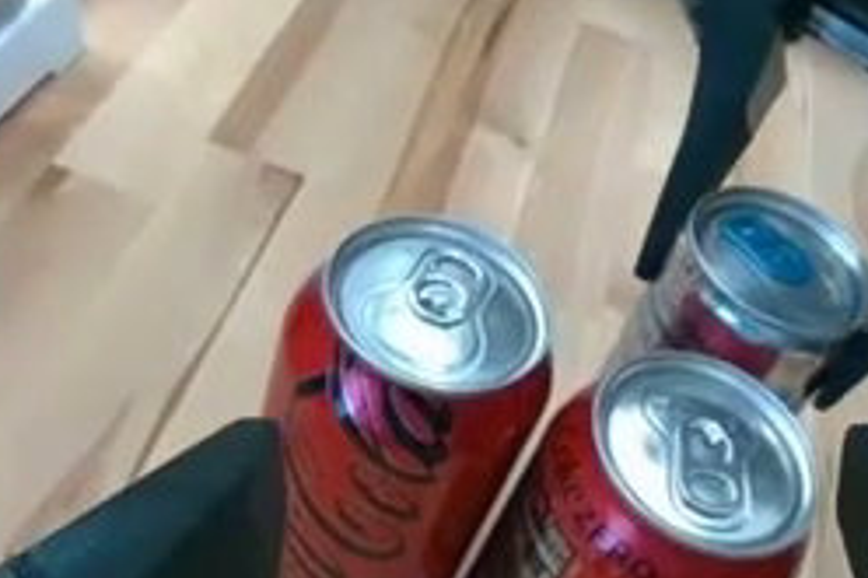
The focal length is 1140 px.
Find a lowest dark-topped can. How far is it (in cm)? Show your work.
Position in the image: (757, 299)
Endpoints: (670, 262), (829, 359)
Span in the image = √((829 − 670)² + (359 − 262)²) = 186 px
Real span ≈ 4.5 cm
Distance from the camera = focal length × real span / span in the image = 1140 × 4.5 / 186 = 27.6 cm
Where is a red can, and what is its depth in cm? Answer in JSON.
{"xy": [649, 541], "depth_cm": 23.3}
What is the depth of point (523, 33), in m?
0.58
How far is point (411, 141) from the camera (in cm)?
49.4
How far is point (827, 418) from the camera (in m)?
0.45
